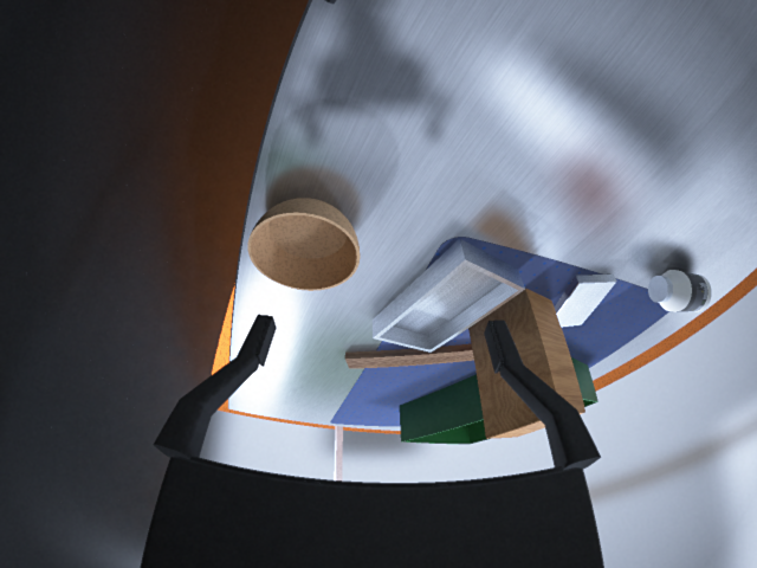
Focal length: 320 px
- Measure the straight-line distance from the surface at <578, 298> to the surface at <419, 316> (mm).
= 172
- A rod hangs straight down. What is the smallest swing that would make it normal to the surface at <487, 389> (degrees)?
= 90
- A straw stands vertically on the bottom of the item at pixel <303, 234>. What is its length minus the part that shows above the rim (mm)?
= 24
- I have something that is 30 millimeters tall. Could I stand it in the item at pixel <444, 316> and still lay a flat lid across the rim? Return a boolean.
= False
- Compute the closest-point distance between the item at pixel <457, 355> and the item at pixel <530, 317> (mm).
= 15
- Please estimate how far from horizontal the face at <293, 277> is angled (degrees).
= 79
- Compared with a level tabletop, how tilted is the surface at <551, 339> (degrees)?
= 90
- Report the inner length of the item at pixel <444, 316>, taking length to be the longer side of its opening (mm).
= 124
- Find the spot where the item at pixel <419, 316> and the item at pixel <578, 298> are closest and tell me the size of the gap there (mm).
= 70
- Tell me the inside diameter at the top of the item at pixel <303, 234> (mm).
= 73
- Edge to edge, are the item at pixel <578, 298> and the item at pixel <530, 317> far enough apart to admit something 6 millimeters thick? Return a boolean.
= True
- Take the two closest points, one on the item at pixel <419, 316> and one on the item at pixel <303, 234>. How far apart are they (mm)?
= 64
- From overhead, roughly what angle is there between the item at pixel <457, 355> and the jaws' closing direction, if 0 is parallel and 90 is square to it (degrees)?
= 5
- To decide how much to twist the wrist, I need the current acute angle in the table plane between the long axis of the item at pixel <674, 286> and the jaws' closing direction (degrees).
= 7
